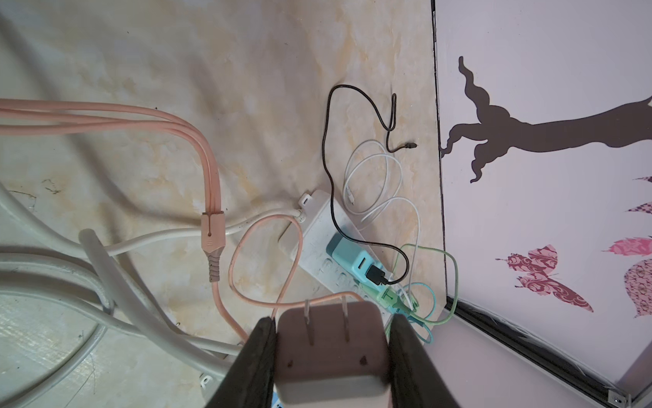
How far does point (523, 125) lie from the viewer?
42.9 cm

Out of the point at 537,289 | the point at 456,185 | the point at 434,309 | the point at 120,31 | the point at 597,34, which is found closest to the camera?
the point at 120,31

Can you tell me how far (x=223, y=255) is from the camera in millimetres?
254

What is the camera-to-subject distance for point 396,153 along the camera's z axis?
0.409 metres

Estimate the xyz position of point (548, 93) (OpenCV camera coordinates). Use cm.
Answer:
(33.6, -15.6, 37.6)

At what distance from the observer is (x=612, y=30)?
29.5 cm

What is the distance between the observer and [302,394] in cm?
8.3

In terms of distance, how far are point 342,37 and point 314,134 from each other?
0.103m

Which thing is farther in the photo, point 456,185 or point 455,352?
point 455,352

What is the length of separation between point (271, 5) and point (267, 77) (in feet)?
0.180

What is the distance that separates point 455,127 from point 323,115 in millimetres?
345

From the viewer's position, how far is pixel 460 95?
460mm

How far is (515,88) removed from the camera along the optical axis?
40.0cm

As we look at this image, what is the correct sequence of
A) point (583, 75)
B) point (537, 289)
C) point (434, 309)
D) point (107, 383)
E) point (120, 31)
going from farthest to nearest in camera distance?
point (434, 309), point (537, 289), point (583, 75), point (107, 383), point (120, 31)

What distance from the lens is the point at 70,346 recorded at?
0.193 metres

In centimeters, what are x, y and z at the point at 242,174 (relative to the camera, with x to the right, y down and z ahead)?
(-7.8, -2.7, 24.2)

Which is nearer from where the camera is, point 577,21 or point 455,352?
point 577,21

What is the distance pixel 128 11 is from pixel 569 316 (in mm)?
910

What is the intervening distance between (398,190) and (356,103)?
18.0 centimetres

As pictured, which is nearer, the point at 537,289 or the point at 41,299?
the point at 41,299

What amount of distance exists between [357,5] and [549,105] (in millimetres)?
338

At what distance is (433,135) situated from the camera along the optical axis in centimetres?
47.7

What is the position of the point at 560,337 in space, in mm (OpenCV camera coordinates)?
(601, 317, 681)
